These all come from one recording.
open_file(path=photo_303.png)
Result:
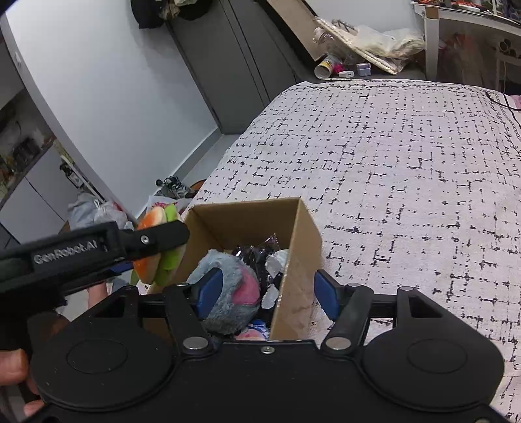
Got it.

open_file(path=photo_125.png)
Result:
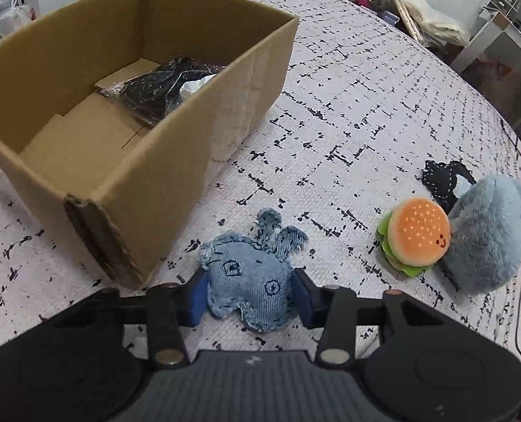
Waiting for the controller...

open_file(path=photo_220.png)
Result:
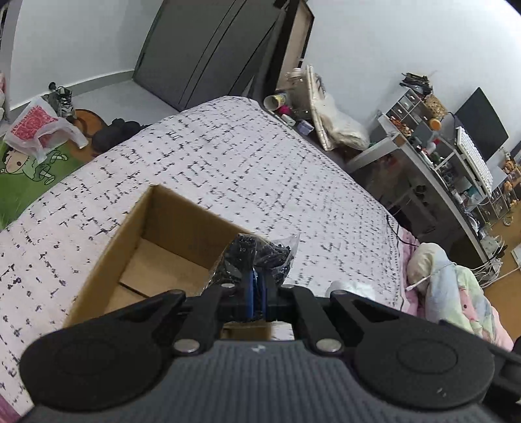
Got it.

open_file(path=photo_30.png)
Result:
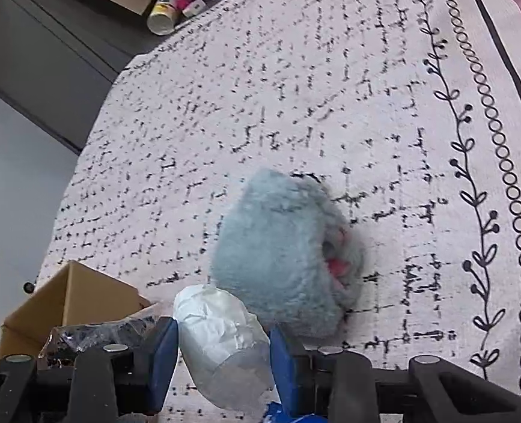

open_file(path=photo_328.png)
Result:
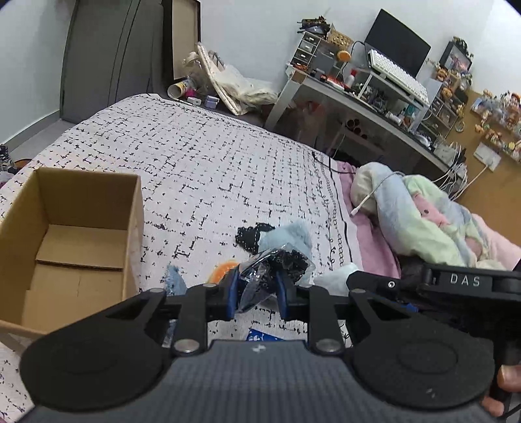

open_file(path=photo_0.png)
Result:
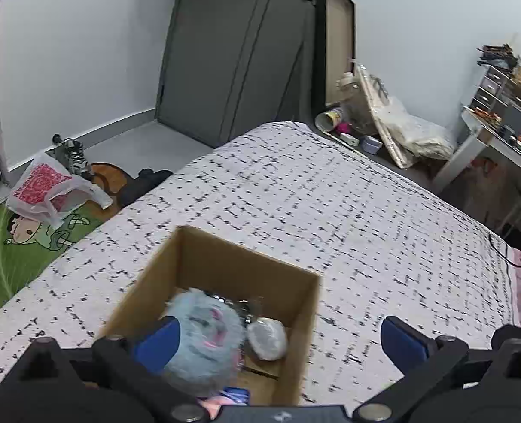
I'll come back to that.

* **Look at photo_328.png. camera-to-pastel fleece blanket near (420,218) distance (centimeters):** 43
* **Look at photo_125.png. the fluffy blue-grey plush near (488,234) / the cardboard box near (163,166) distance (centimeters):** 19
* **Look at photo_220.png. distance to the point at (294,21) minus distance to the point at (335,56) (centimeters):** -28
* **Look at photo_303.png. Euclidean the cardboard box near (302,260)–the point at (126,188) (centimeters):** 128
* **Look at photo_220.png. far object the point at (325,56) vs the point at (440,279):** point at (325,56)
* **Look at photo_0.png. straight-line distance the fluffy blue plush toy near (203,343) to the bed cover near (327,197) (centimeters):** 42
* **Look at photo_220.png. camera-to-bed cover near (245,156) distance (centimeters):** 50
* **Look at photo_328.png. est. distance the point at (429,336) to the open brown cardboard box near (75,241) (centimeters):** 35
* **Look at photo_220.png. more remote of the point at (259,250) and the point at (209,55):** point at (209,55)
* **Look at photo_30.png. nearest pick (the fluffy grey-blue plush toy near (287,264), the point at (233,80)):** fluffy grey-blue plush toy near (287,264)
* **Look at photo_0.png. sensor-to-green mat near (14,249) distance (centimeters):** 80
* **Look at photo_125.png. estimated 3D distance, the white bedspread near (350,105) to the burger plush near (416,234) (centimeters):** 17
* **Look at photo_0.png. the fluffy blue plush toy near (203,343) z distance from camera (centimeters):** 23
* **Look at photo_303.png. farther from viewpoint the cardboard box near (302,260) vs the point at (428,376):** cardboard box near (302,260)
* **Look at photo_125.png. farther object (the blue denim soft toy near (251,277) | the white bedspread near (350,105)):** white bedspread
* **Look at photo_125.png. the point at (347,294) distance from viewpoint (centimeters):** 10
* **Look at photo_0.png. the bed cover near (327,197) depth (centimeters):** 59
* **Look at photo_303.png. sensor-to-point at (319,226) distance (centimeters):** 33
